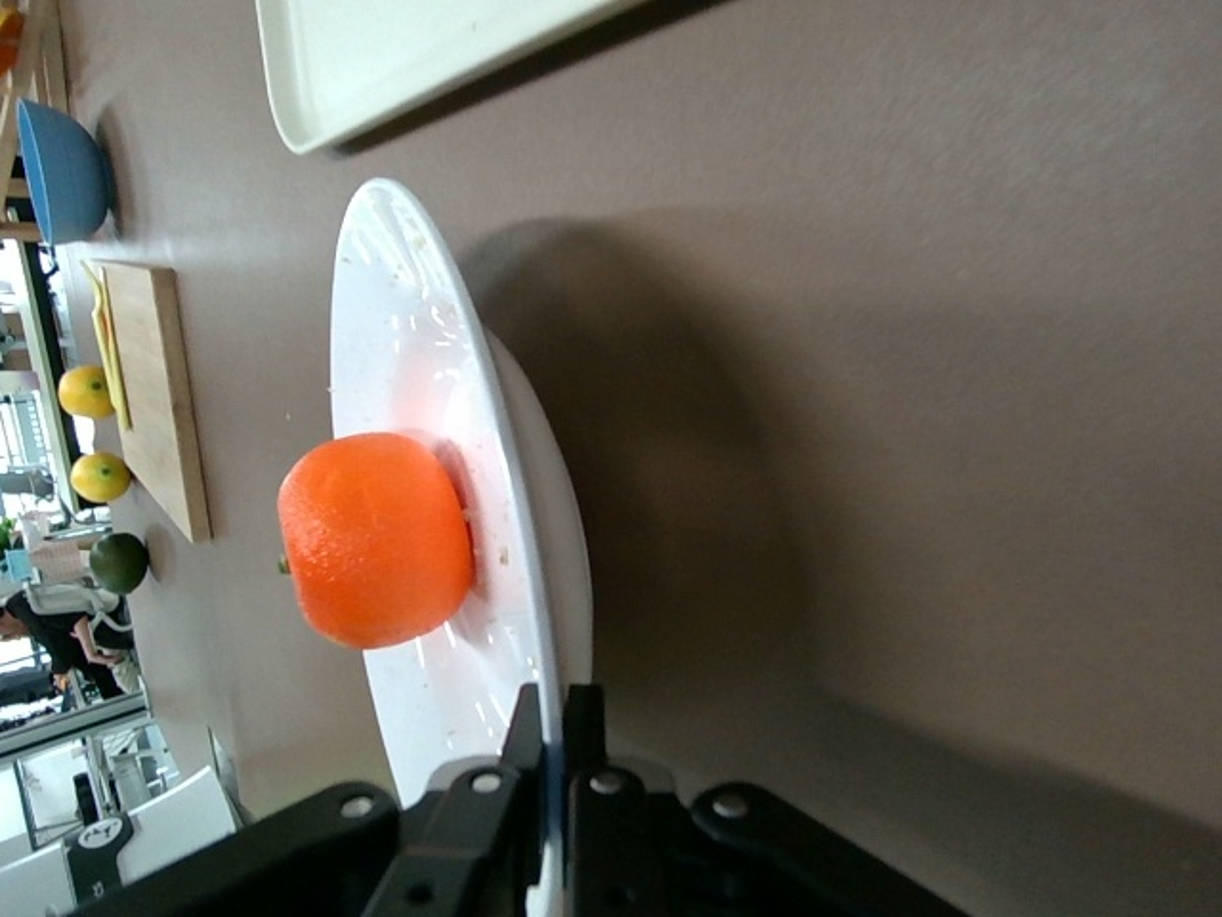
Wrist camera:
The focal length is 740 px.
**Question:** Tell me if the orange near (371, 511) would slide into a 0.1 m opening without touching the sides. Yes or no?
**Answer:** Yes

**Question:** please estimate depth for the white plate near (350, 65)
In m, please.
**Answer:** 0.291 m

